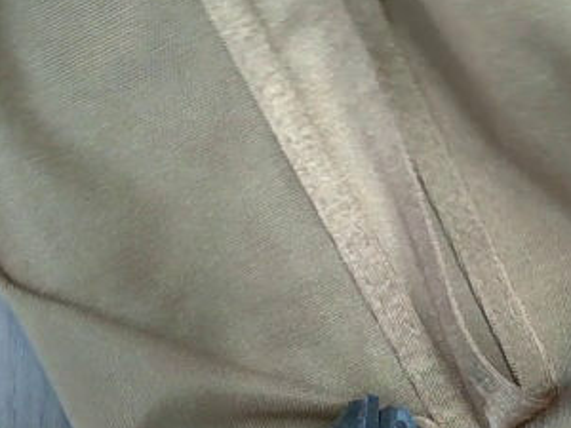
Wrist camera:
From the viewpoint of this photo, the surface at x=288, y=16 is 153 millimeters away.
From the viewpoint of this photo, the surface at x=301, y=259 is 150 millimeters away.
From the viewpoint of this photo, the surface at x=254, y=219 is 151 millimeters away.
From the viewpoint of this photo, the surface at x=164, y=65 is 154 millimeters away.
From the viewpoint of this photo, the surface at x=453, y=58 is 148 millimeters away.
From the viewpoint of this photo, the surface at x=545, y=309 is 145 millimeters away.
